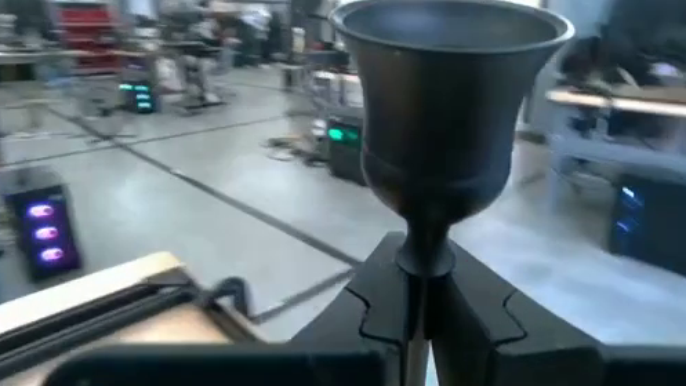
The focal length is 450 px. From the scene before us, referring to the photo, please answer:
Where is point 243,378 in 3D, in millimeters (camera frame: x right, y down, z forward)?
(-7, 14, 35)

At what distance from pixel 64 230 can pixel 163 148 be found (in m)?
2.470

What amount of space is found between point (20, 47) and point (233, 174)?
10.880ft

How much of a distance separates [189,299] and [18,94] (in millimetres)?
6001

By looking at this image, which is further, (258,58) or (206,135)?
(258,58)

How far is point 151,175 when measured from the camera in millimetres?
3946

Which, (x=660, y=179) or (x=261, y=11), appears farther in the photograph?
(x=261, y=11)

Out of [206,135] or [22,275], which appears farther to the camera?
[206,135]

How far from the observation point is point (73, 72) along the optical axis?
5.402 meters

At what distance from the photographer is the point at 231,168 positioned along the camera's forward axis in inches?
161.24

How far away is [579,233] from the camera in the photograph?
2642 millimetres

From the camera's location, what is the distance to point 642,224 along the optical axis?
7.485ft

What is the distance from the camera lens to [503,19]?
0.083 metres

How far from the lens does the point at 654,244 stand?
2.258 meters

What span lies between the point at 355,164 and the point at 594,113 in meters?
1.778

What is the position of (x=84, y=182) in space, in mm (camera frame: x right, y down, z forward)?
(-2113, -91, 3841)

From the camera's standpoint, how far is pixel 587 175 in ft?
9.341

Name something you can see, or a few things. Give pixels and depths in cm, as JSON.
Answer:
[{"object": "cup", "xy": [421, 262], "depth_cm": 8.5}]
